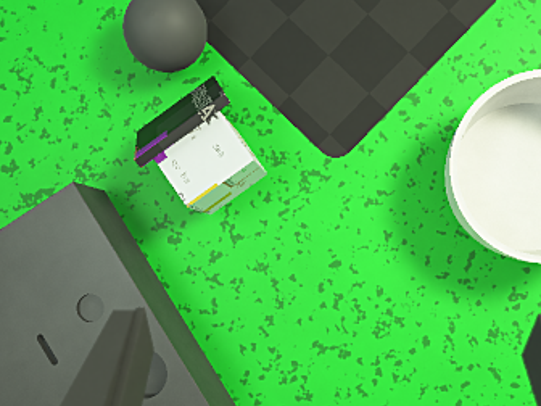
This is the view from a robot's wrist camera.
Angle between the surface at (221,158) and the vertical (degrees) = 90
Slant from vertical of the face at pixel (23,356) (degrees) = 90
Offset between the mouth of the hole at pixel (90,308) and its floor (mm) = 4
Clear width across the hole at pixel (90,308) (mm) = 18
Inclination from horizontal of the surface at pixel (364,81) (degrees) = 0
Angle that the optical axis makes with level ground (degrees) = 81
